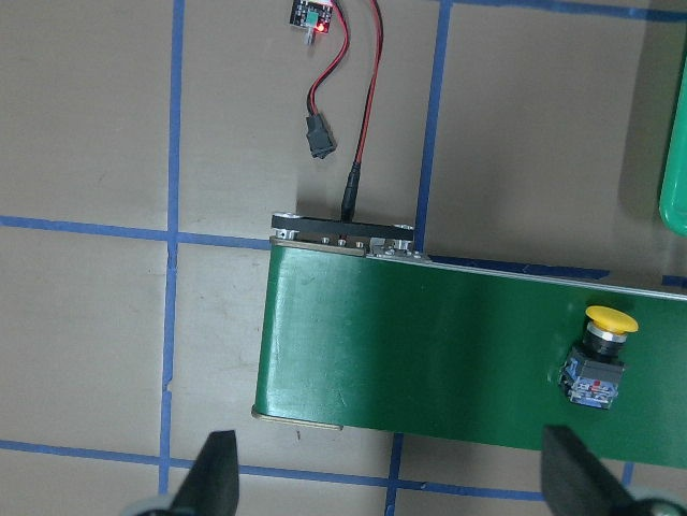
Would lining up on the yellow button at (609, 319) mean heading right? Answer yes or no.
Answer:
Yes.
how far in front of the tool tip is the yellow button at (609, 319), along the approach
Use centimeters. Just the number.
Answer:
23.5
